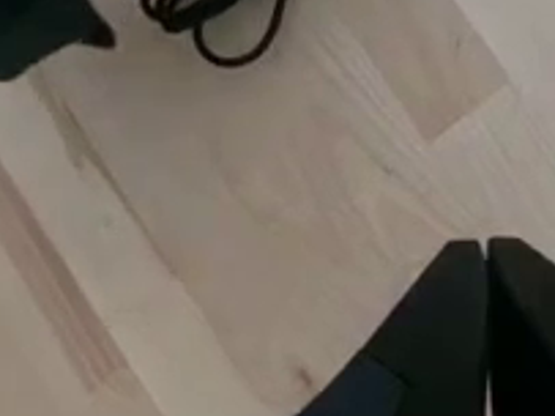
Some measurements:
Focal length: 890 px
**Estimate how far from the lens the surface at column 274, row 9 is. Answer in a sentence.**
The surface at column 274, row 9 has a depth from the camera of 41.8 cm.

**Can you tell how far the surface at column 56, row 34 is from the camera? Answer in a sentence.**
From the lens, the surface at column 56, row 34 is about 31.1 cm away.

**What distance separates the surface at column 9, row 362 from the camera? Answer in a sentence.**
The camera sees the surface at column 9, row 362 at a depth of 48.3 cm.

**Compute the depth of the surface at column 529, row 277 in camera coordinates. Answer in a sentence.**
From where the picture was taken, the surface at column 529, row 277 is about 8.9 cm away.

**Tell me the distance from the viewpoint to the surface at column 351, row 26. Answer in a sentence.**
The camera sees the surface at column 351, row 26 at a depth of 41.0 cm.

